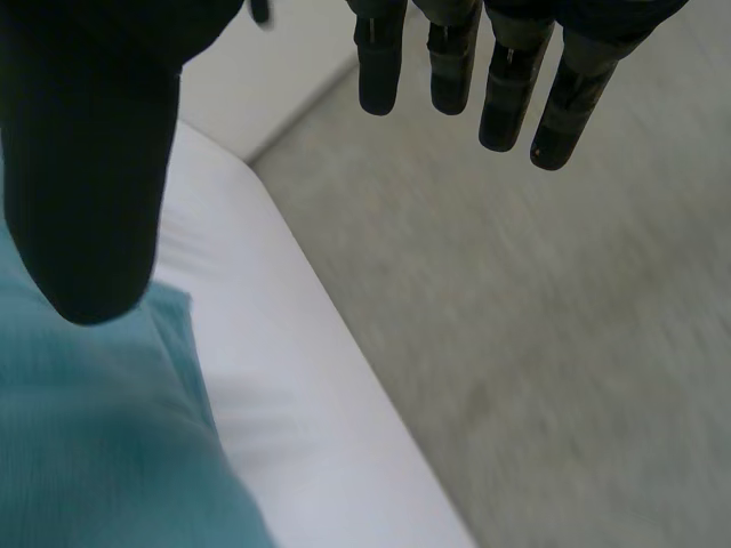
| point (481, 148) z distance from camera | 68 cm |
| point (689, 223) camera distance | 53 cm |
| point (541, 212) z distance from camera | 61 cm |
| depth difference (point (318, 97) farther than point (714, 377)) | 36 cm |
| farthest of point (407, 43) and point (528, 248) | point (407, 43) |
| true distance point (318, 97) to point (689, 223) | 63 cm |
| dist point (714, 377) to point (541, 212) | 27 cm |
